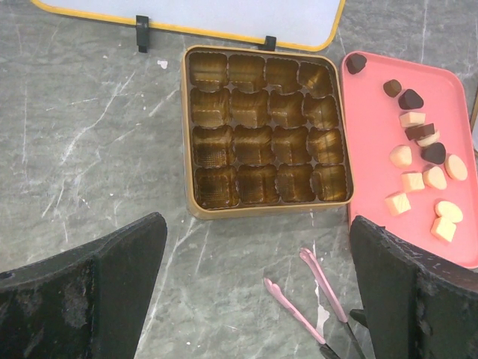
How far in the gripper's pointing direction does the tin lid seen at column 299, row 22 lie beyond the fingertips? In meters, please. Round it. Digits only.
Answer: 0.32
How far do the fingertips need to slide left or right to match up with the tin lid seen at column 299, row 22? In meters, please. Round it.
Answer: 0.04 to the right
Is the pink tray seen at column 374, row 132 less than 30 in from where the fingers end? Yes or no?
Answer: yes
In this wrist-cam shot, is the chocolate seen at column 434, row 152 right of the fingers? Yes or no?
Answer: yes
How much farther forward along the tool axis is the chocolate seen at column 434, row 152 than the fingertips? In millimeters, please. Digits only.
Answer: 241
